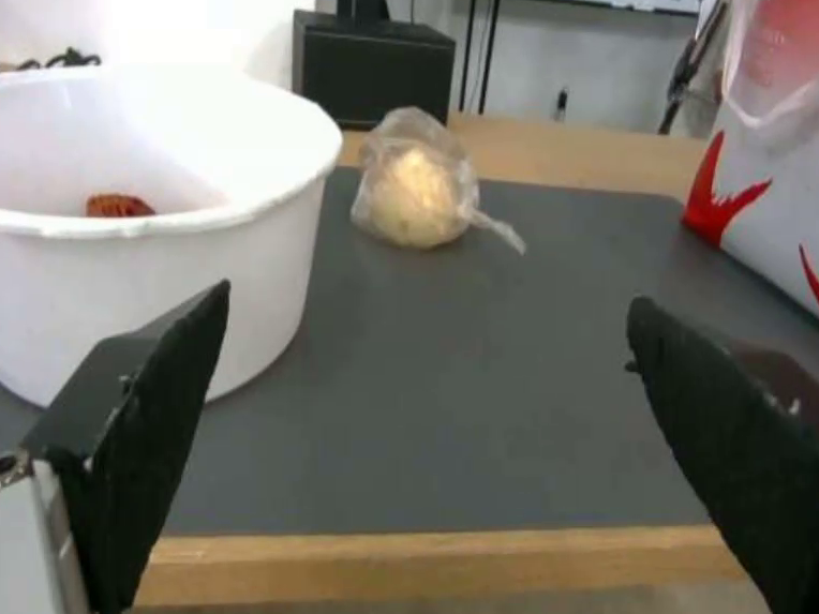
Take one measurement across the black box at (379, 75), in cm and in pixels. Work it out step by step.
Physical size ≈ 20.9 cm
Opposite edges: (292, 66), (450, 84)
Apparent size = √((450 - 292)² + (84 - 66)²) = 159 px
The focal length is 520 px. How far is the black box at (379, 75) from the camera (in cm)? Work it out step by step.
Distance from the camera = focal length × physical size / apparent size = 520 × 20.9 / 159 = 68.4 cm
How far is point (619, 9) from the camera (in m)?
2.867
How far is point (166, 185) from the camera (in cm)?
40.2
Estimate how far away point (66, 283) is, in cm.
22.0
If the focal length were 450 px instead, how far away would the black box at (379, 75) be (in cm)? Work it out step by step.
Distance from the camera = focal length × physical size / apparent size = 450 × 20.9 / 159 = 59.2 cm
